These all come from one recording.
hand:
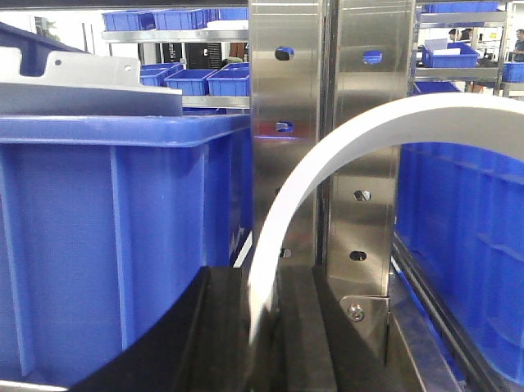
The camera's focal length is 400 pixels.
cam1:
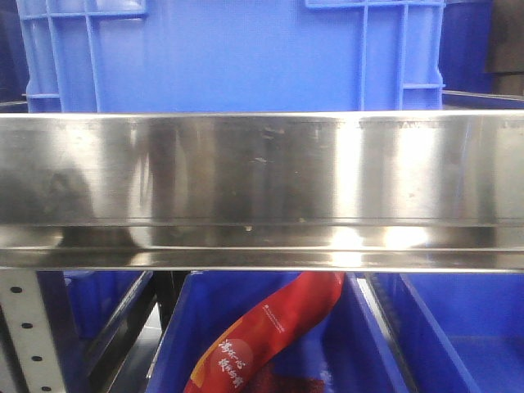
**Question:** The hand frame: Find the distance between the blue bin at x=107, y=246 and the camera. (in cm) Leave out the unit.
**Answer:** 23.7

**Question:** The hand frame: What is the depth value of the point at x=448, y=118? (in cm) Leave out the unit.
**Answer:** 13.0

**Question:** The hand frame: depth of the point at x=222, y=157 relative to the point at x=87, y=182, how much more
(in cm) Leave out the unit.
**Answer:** 10.4

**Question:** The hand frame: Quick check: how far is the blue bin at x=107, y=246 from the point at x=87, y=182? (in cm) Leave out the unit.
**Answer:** 3.9

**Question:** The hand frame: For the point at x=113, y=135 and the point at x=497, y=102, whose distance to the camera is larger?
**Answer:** point at x=113, y=135

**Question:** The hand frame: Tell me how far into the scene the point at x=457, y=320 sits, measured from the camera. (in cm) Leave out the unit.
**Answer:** 34.9

